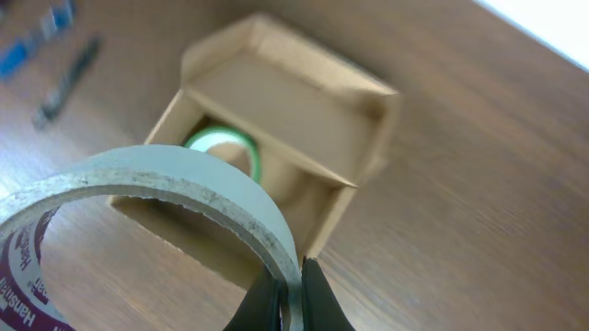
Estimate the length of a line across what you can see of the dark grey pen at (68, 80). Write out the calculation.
True size ≈ 14.2 cm
Edge pixels: (36, 128), (99, 38)
Size in the image = sqrt((99 - 36)^2 + (128 - 38)^2) = 110 px
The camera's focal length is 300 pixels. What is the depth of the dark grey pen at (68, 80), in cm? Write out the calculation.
Depth = focal length * true size / size in the image = 300 * 14.2 / 110 = 38.7 cm
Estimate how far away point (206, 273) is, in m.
0.366
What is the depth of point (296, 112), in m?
0.331
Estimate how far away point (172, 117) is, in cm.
29.2
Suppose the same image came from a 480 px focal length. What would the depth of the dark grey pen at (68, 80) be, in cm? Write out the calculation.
Depth = focal length * true size / size in the image = 480 * 14.2 / 110 = 62.0 cm
